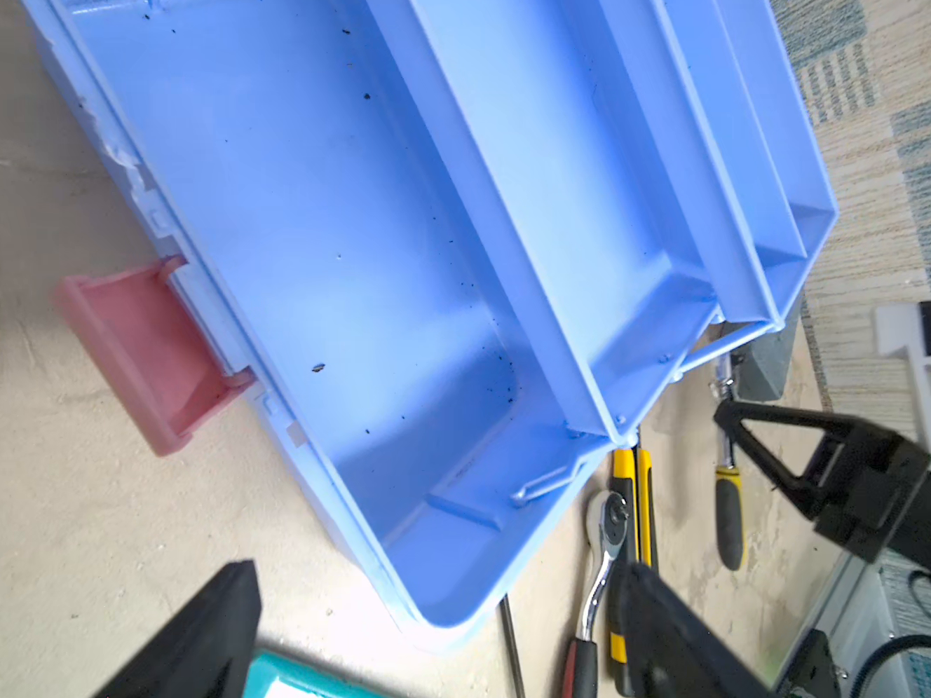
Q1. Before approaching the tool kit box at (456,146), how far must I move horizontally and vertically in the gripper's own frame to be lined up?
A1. right 9 millimetres, up 64 millimetres

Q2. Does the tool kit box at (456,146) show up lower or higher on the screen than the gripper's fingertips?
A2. higher

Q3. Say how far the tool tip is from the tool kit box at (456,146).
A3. around 134 millimetres

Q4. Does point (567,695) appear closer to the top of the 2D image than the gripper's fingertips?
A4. no

